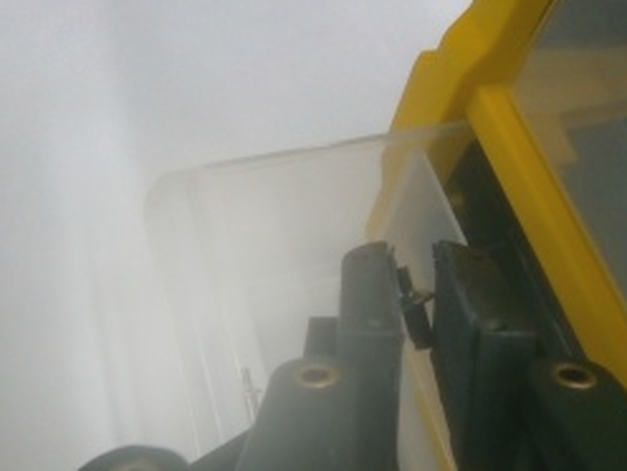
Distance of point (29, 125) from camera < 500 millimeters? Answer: Yes.
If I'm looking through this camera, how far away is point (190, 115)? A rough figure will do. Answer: 281 millimeters.
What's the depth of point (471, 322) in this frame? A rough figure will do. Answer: 76 millimeters.
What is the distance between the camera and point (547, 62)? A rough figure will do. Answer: 141 millimeters.
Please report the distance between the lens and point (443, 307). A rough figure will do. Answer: 91 millimeters.
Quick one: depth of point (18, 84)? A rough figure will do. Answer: 277 millimeters.
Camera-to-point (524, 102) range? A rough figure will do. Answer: 147 millimeters.
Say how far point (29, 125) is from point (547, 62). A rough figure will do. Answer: 231 millimeters.
